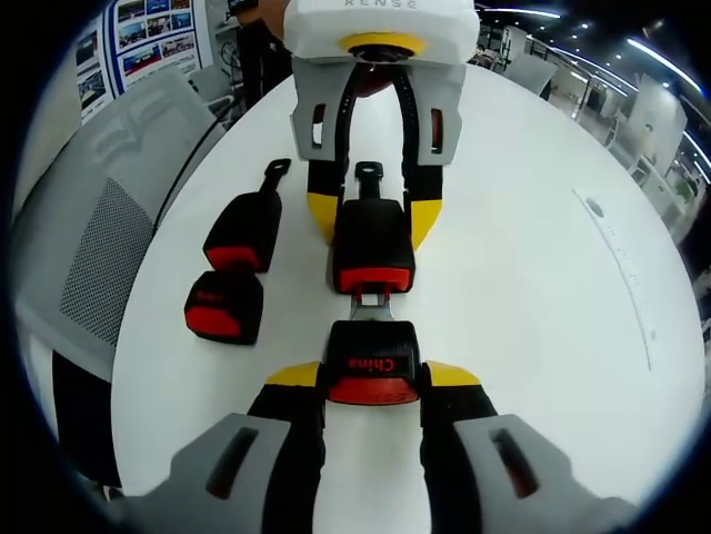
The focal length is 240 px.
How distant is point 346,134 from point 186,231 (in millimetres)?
194

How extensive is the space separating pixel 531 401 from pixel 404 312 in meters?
0.114

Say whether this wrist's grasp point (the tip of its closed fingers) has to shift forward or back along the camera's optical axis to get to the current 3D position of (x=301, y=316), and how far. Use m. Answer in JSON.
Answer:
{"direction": "forward", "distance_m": 0.022}

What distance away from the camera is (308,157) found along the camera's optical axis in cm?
12.0

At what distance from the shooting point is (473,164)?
0.236m

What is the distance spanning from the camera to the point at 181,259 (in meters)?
0.174

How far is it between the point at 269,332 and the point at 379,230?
9.6 cm

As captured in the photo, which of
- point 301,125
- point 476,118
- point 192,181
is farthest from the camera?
point 476,118

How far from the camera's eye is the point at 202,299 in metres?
0.119

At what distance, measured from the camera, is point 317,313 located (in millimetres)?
149

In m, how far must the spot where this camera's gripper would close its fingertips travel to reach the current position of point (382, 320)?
0.033

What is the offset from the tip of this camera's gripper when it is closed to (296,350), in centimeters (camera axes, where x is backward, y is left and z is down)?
(-0.9, 4.4, -1.0)

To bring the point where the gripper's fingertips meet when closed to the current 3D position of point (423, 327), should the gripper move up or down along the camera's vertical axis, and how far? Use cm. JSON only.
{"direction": "up", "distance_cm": 2.3}

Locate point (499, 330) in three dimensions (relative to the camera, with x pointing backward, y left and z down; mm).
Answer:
(-139, -96, 44)

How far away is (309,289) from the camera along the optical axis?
6.25 inches

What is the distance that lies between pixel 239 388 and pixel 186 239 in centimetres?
15.9

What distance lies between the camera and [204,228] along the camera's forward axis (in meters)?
0.195

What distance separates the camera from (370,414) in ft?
0.374

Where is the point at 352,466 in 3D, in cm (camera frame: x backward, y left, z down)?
(-9.5, 0.4, 11.0)

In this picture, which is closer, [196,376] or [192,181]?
[196,376]

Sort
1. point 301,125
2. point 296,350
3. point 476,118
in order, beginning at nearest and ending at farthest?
point 301,125 < point 296,350 < point 476,118

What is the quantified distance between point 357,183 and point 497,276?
14.8 cm

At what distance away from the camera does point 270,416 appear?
0.208 ft

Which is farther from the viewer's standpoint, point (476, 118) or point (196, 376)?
point (476, 118)

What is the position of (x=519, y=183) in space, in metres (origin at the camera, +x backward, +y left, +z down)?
(-0.223, -0.191, -0.101)

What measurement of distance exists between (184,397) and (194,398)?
10 mm

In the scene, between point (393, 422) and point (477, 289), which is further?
point (477, 289)
